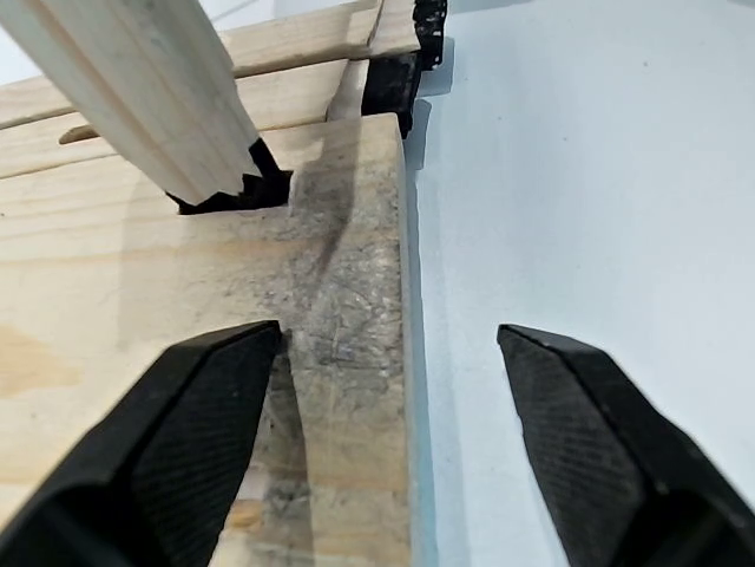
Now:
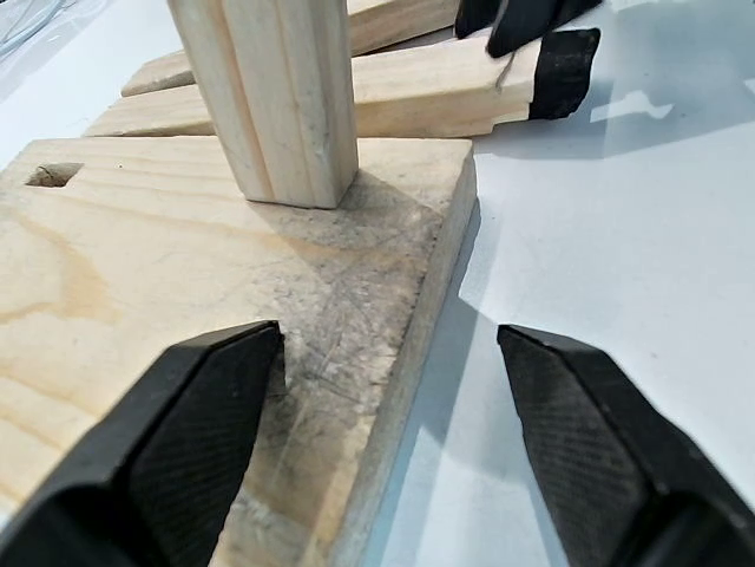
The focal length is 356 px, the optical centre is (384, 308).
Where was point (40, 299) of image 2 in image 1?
out of view
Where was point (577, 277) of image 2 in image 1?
[440, 283]
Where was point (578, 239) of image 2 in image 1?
[436, 247]
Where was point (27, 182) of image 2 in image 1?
out of view
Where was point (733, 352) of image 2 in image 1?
[566, 324]
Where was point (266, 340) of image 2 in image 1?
on the gripper
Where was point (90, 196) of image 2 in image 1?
out of view
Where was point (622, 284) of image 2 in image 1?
[476, 282]
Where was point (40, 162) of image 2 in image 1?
out of view
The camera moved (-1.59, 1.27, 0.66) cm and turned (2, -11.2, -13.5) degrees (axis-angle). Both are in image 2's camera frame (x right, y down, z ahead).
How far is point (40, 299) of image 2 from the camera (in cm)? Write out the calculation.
In image 1: out of view, so can't triangulate
Depth ≈ 12.1 cm
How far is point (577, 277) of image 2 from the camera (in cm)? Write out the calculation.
In image 1: (440, 283)
Lens distortion: small
Corrected for the turn = (440, 283) rotated by (-2, 11.2, 13.5) degrees = (517, 317)
Shift in x = 517 - 577 = -60 px
Pixels from centre = 517 - 384 = 133 px
Depth = (focal length × move right - pixels from centre × move ahead) / shift = (356 × (-1.59) - 133 × 0.66) / (-60) = (-566.04 - 87.78) / (-60) = -653.82 / (-60) = 10.9 cm
